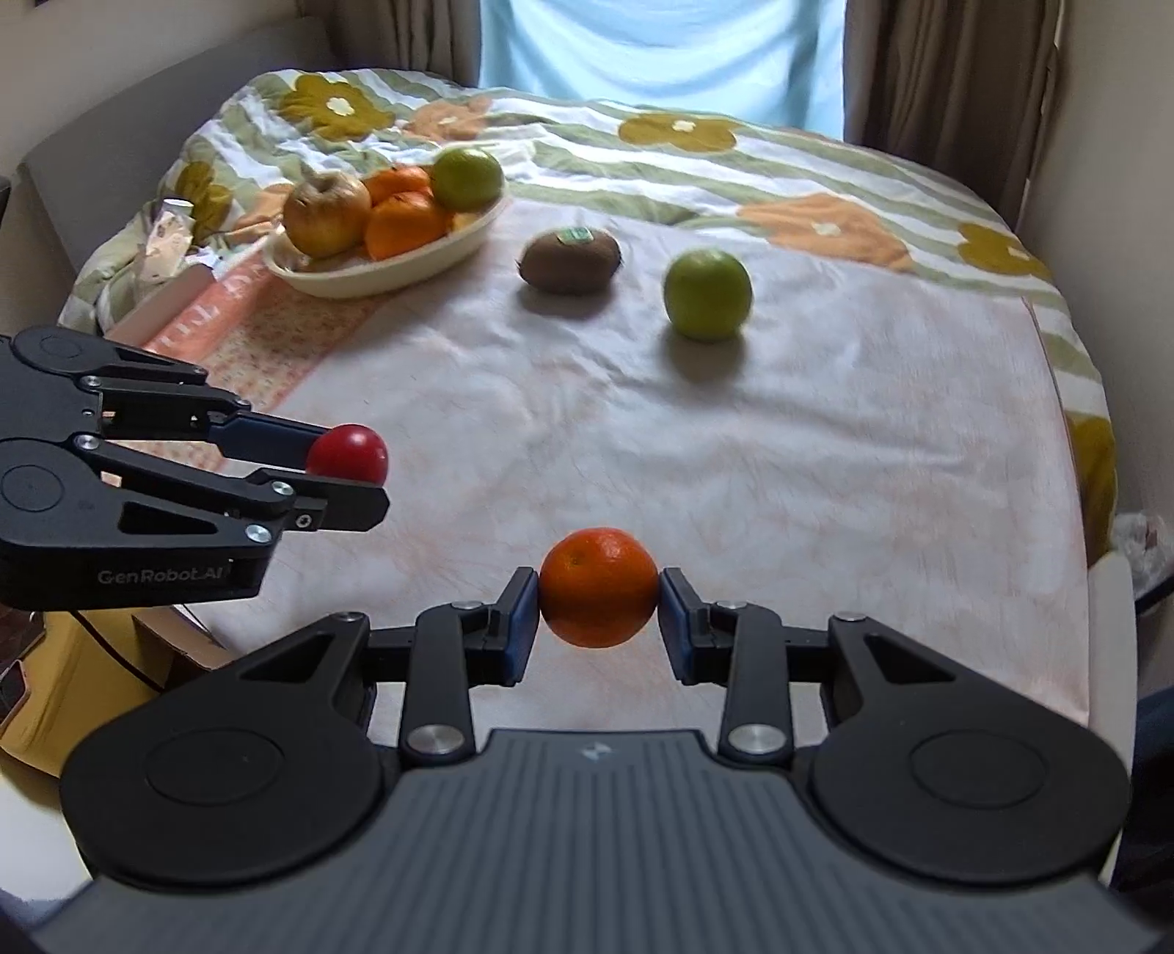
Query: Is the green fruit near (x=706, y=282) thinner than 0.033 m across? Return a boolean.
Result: false
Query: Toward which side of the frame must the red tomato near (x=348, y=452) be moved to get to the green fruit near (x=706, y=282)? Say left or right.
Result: right
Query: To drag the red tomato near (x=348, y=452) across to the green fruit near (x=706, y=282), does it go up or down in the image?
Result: up
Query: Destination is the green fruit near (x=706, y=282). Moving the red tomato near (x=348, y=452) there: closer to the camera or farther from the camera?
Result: farther
